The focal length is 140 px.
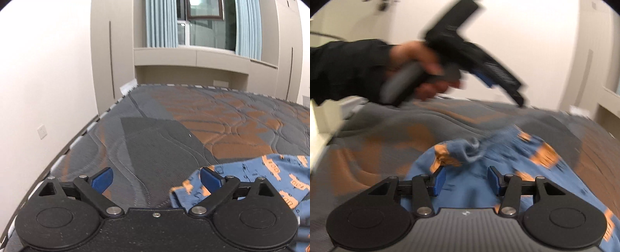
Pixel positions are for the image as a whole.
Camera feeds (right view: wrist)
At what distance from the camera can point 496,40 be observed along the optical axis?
1.115 metres

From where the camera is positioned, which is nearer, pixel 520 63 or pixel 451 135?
pixel 451 135

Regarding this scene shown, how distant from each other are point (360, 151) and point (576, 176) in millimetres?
425

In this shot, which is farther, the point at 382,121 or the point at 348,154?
the point at 382,121

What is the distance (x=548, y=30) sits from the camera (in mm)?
1072

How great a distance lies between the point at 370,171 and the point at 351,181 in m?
0.037

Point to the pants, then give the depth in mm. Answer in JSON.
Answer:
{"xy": [504, 165], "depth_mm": 216}

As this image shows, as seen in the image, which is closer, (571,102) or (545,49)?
(545,49)

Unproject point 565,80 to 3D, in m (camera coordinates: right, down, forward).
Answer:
(1.299, -0.719, 1.458)

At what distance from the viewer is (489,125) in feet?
1.187

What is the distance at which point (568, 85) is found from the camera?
1.439 meters

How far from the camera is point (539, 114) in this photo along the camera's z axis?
524 millimetres

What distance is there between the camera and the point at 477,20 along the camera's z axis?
0.971m

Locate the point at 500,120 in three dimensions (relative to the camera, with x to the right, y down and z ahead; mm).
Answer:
(95, -41, 400)

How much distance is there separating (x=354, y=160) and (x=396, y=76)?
0.502 feet

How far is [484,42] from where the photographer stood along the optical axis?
111.3cm

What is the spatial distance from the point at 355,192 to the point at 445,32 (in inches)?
9.44

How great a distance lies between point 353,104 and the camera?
31.9 cm
